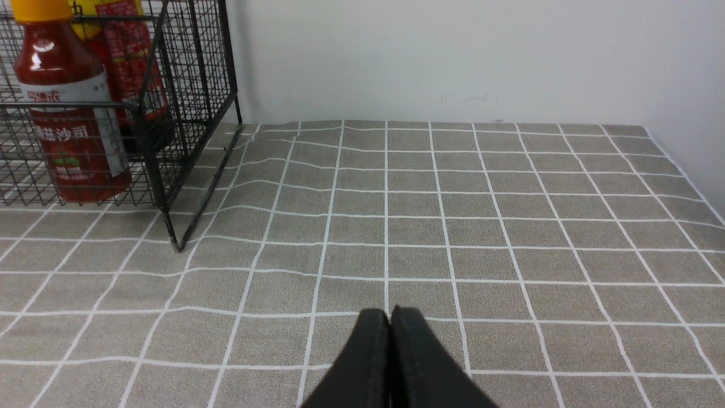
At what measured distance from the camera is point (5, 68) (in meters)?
0.560

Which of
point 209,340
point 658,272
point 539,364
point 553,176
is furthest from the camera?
point 553,176

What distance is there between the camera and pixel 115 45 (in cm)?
38.5

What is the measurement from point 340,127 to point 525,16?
0.223 m

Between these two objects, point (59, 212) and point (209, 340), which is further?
point (59, 212)

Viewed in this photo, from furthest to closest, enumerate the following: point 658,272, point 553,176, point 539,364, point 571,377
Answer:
1. point 553,176
2. point 658,272
3. point 539,364
4. point 571,377

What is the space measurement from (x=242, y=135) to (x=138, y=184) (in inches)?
5.09

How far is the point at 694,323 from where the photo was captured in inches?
13.71

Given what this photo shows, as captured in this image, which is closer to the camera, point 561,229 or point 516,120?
point 561,229

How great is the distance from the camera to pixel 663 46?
53.7 cm

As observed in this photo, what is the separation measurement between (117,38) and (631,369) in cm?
40.3

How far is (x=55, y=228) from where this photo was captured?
0.418 metres

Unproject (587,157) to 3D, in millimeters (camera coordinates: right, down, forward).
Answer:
(233, -53, 533)

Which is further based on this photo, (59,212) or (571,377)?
(59,212)

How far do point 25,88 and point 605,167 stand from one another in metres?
0.501

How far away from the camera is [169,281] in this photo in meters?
0.370

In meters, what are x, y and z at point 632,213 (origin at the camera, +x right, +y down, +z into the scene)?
(0.238, 0.005, 0.454)

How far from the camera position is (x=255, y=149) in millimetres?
536

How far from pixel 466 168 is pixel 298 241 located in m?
0.196

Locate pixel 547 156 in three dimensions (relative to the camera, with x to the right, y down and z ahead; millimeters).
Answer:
(192, -54, 534)

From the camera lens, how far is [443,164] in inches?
20.33

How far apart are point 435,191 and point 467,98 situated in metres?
0.157

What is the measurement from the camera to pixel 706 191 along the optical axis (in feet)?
1.823
